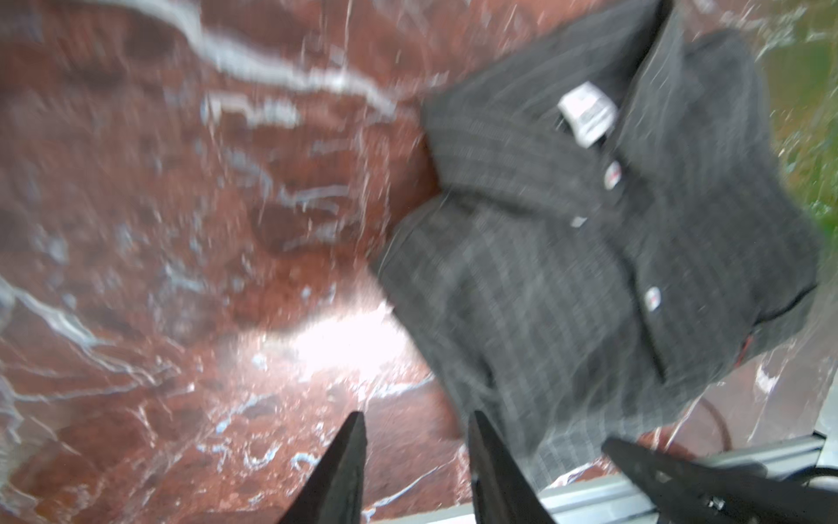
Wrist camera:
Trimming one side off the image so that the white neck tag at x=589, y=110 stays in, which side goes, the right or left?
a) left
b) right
a
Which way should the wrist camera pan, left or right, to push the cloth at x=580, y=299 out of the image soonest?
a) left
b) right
a
